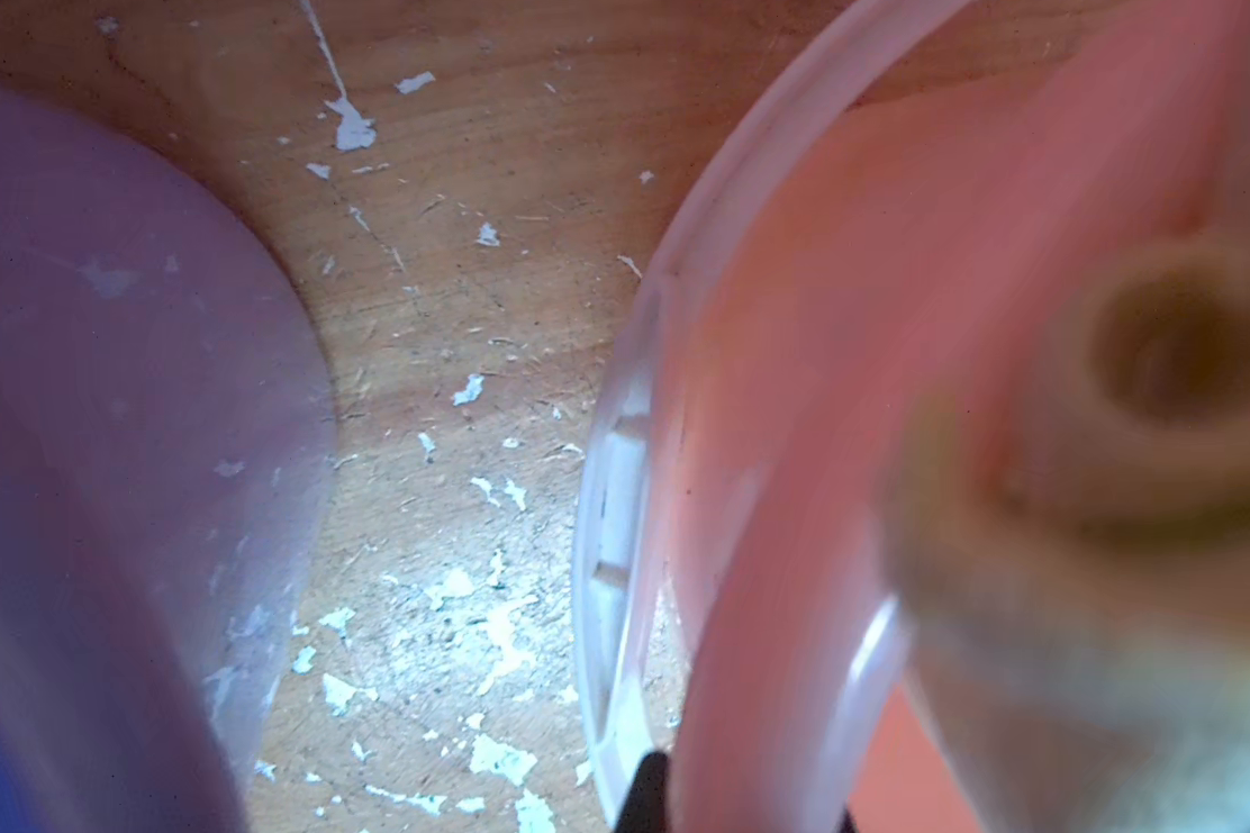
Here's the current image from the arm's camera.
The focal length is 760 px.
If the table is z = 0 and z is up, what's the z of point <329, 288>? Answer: Its height is 0.000 m.
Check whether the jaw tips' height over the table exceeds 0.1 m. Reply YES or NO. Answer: YES
